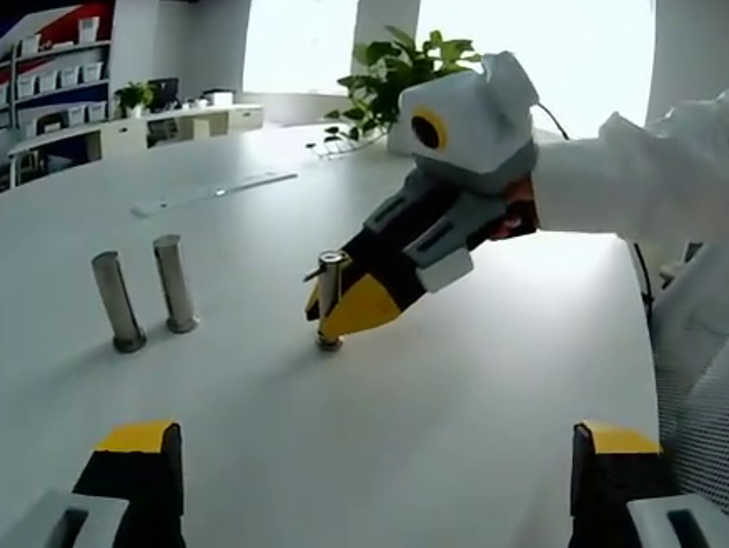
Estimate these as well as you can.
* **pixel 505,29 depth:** 76.2 inches
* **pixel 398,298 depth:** 8.1 inches
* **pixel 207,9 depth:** 145.0 inches
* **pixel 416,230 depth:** 8.9 inches
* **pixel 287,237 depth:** 14.6 inches
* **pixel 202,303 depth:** 9.9 inches
